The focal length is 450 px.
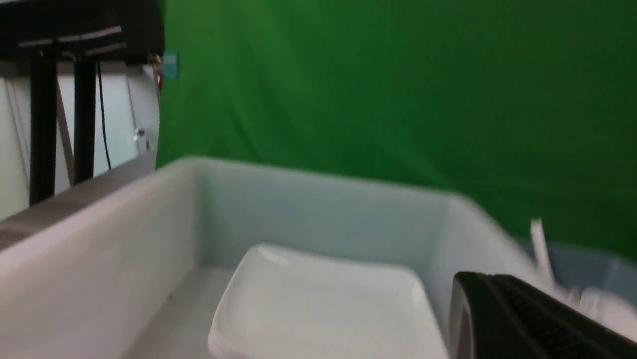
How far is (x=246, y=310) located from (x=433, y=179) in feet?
1.10

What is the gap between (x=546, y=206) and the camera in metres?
0.68

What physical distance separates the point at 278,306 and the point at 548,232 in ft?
1.41

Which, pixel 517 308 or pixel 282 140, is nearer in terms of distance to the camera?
pixel 517 308

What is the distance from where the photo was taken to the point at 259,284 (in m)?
0.55

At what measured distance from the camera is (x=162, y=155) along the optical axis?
25.96 inches

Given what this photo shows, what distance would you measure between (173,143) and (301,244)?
0.24 meters

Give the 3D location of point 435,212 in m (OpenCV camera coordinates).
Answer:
(0.156, 0.037, 0.609)

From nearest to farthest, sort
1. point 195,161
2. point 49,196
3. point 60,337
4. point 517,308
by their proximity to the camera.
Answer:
1. point 517,308
2. point 60,337
3. point 195,161
4. point 49,196

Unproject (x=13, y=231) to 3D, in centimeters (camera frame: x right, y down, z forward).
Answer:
(-40.4, 6.0, 59.4)

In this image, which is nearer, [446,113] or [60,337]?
[60,337]

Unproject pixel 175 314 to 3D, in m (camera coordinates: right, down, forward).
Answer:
(-0.166, 0.149, 0.517)

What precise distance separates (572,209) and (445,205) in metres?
0.22

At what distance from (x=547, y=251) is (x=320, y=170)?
360 millimetres

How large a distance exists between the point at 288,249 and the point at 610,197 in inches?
19.07

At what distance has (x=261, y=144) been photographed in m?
0.66

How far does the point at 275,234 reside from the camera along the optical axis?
0.62 metres

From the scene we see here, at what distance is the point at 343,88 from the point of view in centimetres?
64.3

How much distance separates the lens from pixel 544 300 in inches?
3.90

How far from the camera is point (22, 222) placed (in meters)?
0.62

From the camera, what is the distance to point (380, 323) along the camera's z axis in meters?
0.53

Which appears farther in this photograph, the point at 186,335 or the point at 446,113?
the point at 446,113

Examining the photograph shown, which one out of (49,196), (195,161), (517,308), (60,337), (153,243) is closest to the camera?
(517,308)
